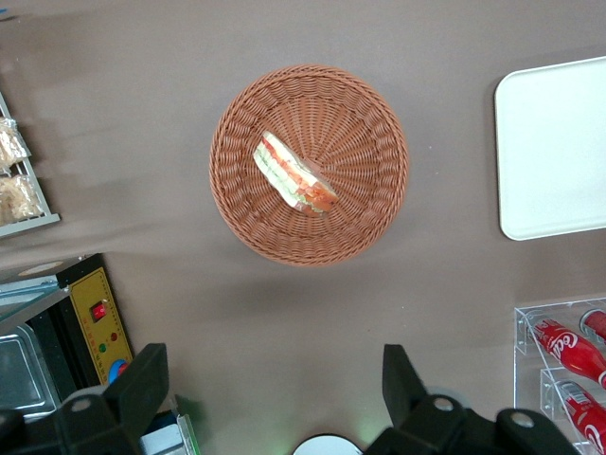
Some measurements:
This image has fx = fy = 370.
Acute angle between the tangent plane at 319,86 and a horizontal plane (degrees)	57
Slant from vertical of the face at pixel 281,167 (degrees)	41
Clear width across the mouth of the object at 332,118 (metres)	0.27
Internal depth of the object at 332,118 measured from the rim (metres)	0.04
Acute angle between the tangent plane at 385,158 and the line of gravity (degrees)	35
